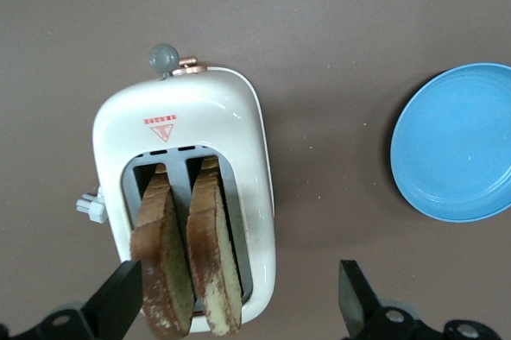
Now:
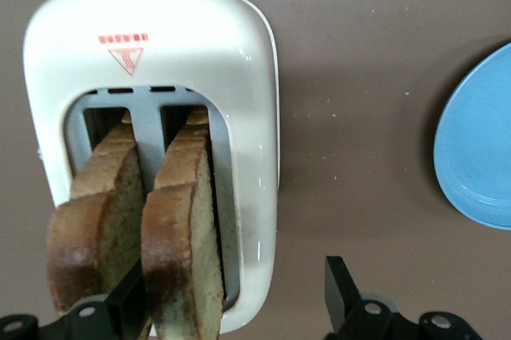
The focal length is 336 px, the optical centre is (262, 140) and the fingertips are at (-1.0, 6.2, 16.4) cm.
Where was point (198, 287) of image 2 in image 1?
[225, 274]
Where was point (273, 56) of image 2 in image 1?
[257, 108]
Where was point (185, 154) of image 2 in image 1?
[205, 190]
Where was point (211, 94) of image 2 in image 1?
[219, 147]
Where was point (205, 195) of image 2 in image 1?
[222, 216]
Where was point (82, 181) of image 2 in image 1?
[143, 215]
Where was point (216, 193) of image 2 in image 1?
[228, 215]
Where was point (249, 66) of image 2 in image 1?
[242, 126]
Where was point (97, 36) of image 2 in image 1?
[143, 120]
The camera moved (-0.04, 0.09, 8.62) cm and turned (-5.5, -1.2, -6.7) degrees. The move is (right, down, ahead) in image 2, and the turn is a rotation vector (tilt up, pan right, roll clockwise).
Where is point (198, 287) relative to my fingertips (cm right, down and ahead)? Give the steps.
Match in image 1: (225, 274)
Lens distortion: small
With the camera's turn undone = (225, 274) rotated by (5.5, 1.2, 6.7) degrees = (220, 233)
Parallax in y = 233 - 287 = -54 px
Pixels from centre = 233 - 140 = 93 px
Depth = (focal length × move down - pixels from centre × move ahead) / parallax = (336 × 0.09 - 93 × 8.62) / (-54) = (30.24 - 801.66) / (-54) = -771.42 / (-54) = 14.3 cm
Right of the camera = (x - centre x) × depth / focal length = (198 - 262) × 14.3 / 336 = -2.7 cm
Down from the camera = (y - centre y) × depth / focal length = (287 - 140) × 14.3 / 336 = 6.3 cm
Offset = (right, down, depth) - fingertips = (-2.7, 6.3, 14.3) - (-1.0, 6.2, 16.4) = (-1.7, 0.1, -2.1) cm
If I closed now, would that point be between the fingertips? yes
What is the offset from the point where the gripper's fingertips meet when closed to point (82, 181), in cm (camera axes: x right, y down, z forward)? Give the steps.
Match in image 1: (143, 215)
Lens distortion: small
With the camera's turn undone = (143, 215) rotated by (5.5, 1.2, 6.7) degrees = (147, 168)
Parallax in x = 147 - 82 = 65 px
Pixels from centre = 147 - 262 = -115 px
Depth = (focal length × move right - pixels from centre × move ahead) / parallax = (336 × (-0.04) - (-115) × 8.62) / 65 = (-13.44 - (-991.3)) / 65 = 977.86 / 65 = 15.0 cm
Right of the camera = (x - centre x) × depth / focal length = (82 - 262) × 15.0 / 336 = -8.0 cm
Down from the camera = (y - centre y) × depth / focal length = (181 - 140) × 15.0 / 336 = 1.8 cm
Offset = (right, down, depth) - fingertips = (-8.0, 1.8, 15.0) - (-1.0, 6.2, 16.4) = (-7.0, -4.4, -1.4) cm
If I closed now, would that point be between the fingertips? no
